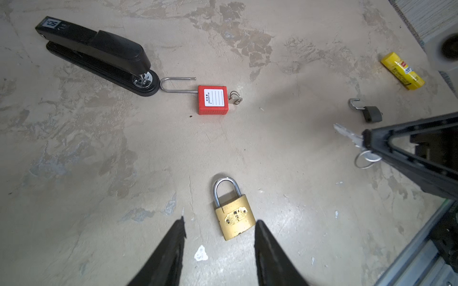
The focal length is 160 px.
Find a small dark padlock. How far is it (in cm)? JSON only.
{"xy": [371, 112], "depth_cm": 32.4}
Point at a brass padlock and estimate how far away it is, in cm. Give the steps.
Position in the image: (236, 217)
Edges: (215, 212), (247, 199)
Apparent size = sqrt((247 - 215)**2 + (212 - 199)**2) = 35 px
Real size ~ 4.6 cm
Distance from the camera = focal length * real size / apparent size = 160 * 4.6 / 35 = 21.0 cm
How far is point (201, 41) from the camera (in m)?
0.29
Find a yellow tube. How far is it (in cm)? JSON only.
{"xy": [398, 66], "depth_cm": 36.7}
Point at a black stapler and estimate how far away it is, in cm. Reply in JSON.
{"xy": [104, 53], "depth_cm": 19.0}
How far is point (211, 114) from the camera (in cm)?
25.7
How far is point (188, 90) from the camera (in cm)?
26.1
